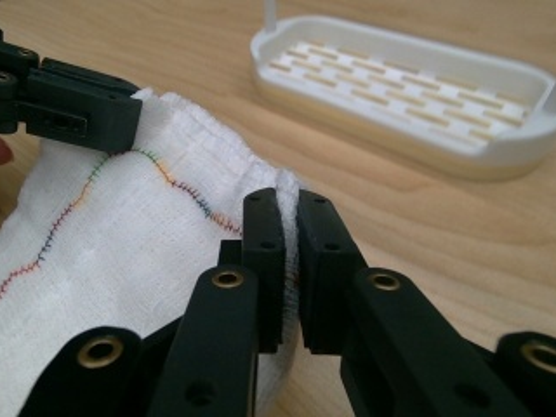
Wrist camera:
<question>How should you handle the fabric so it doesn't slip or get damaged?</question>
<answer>Pinch it firmly near its edge and move slowly, without pulling hard enough to strain the stitching.</answer>
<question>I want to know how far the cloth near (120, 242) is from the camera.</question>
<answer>Its depth is about 133 mm.</answer>
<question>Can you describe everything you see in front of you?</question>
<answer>A white cloth with a wavy line of multicoloured stitching is held by black grippers above a light wood-look surface. Behind it, towards the upper right, is a white plastic tray with slots in its base.</answer>
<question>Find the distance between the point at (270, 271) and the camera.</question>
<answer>It's roughly 76 mm from the lens.</answer>
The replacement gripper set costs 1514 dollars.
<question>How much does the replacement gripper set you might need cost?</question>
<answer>1514 dollars</answer>
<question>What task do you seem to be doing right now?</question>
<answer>I seem to be holding up or spreading out a white cloth with two grippers, perhaps to fold or hang it.</answer>
